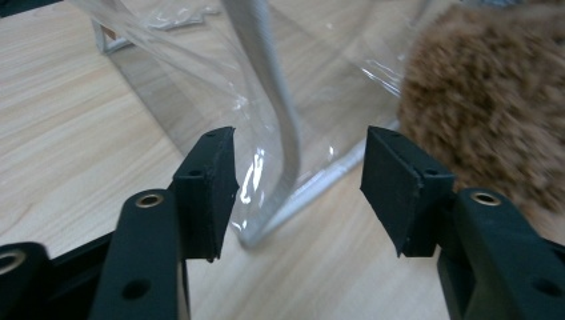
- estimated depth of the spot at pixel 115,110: 23.9 cm
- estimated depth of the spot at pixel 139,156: 21.4 cm
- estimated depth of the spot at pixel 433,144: 17.4 cm
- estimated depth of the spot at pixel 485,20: 15.6 cm
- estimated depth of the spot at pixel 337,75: 28.6 cm
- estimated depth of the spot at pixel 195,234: 8.0 cm
